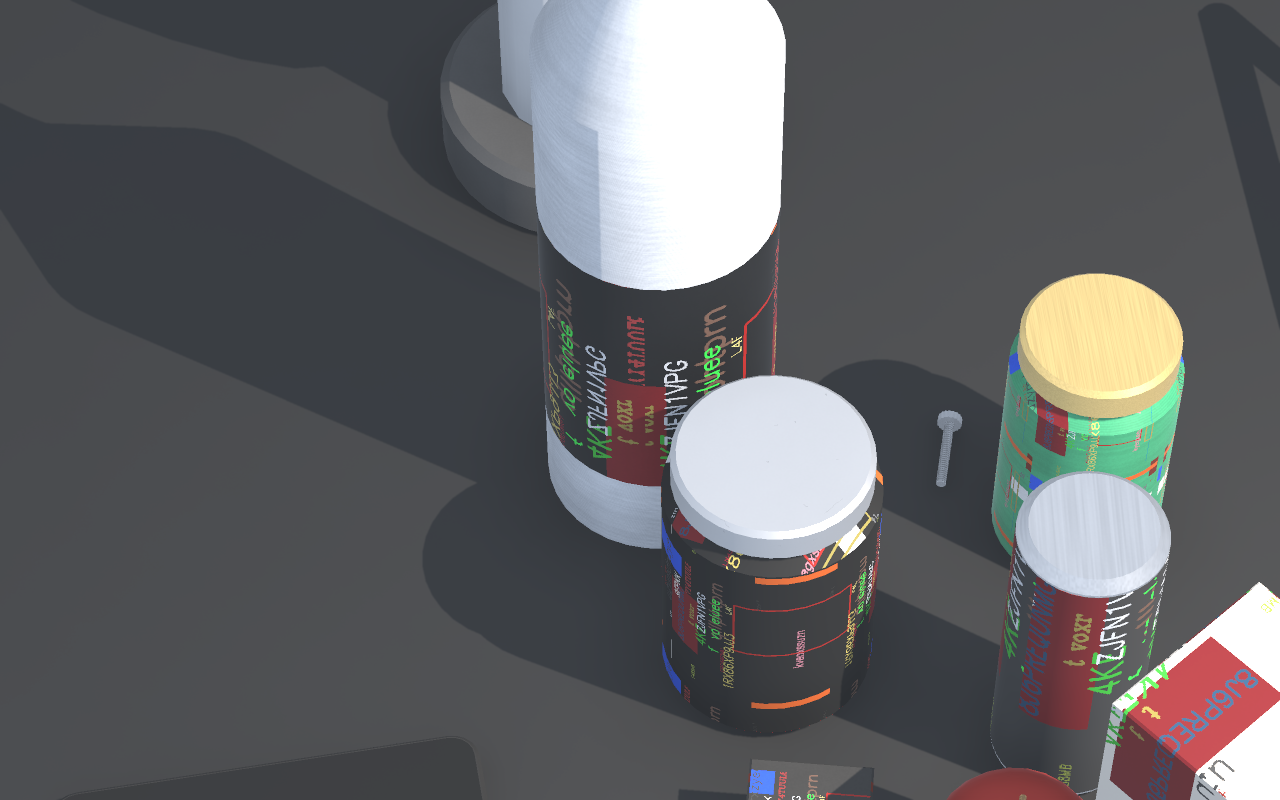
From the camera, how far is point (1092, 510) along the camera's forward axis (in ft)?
3.997

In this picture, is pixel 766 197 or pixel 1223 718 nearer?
pixel 1223 718

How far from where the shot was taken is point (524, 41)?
1.428 meters

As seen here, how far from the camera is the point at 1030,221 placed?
147.7 cm

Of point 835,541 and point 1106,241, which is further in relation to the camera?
point 1106,241

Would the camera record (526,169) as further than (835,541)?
Yes

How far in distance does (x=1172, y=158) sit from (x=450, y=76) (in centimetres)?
30.5

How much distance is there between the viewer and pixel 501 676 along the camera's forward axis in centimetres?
133.9

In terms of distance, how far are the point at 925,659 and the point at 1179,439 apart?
0.148 metres

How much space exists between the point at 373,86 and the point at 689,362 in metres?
0.300

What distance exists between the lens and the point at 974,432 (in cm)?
140.9

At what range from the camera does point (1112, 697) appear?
1.254 m

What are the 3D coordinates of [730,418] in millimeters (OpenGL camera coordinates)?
(32, -7, -1256)

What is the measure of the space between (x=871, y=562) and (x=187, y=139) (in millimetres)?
402

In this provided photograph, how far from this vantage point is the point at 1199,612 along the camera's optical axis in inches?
53.33

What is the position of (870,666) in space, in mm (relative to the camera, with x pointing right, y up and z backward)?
(87, -100, -1341)

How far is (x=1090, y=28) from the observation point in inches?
60.85
